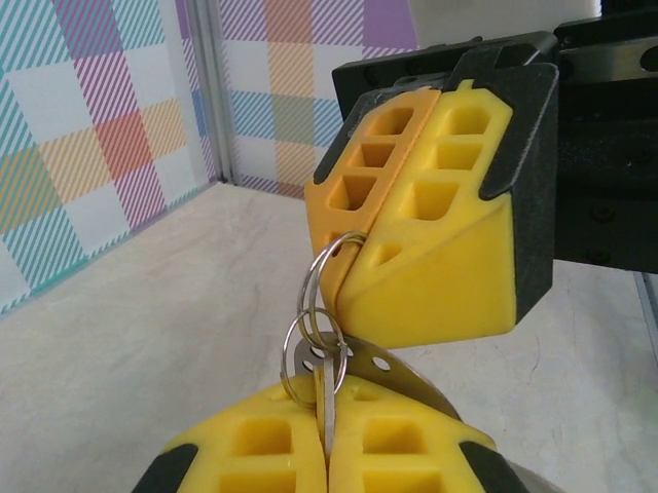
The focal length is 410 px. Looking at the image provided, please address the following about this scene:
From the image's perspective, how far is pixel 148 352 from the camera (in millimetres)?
443

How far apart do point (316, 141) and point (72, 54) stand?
397 mm

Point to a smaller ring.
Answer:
(290,359)

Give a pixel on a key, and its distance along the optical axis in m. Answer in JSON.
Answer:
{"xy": [326, 396], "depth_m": 0.072}

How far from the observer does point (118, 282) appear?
1.788ft

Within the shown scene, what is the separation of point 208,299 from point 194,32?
49.6 centimetres

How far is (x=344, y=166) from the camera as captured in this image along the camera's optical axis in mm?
101

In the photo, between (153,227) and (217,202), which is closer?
(153,227)

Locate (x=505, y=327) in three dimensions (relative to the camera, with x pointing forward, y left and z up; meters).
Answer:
(0.088, -0.040, -0.017)

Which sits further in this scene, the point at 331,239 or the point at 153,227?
the point at 153,227

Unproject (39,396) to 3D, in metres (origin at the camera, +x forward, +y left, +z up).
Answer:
(0.396, 0.282, -0.148)

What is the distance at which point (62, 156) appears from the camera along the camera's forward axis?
553 millimetres

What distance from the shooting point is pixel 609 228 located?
116 millimetres

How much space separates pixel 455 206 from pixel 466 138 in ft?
0.065

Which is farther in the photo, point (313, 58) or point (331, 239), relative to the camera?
point (313, 58)

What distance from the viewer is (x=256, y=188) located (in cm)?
87.6

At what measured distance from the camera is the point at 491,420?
1.217ft

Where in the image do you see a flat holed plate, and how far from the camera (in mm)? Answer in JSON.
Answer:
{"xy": [374, 363], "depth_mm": 82}

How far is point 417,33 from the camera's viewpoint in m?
0.132

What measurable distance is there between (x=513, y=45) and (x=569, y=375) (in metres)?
0.417
